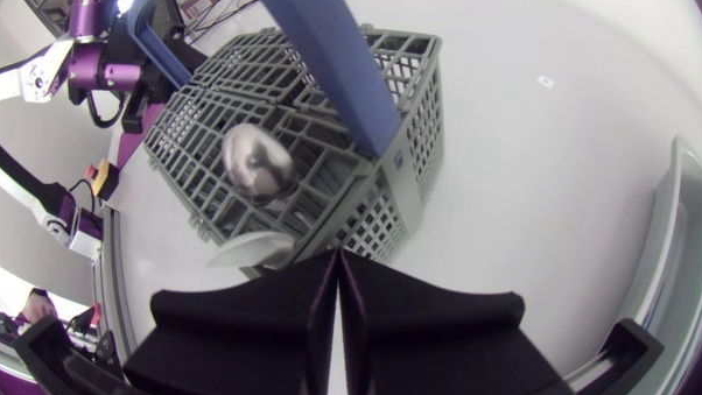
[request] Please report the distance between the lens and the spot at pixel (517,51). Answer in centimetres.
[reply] around 24.3 centimetres
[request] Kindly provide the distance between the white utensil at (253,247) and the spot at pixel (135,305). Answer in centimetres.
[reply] around 36.4 centimetres
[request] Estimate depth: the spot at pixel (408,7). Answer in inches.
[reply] around 13.8 inches
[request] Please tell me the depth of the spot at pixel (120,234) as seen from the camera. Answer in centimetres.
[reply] around 36.1 centimetres
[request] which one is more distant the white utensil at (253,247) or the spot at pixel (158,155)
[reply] the spot at pixel (158,155)
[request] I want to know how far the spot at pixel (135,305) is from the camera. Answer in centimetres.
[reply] around 27.3 centimetres
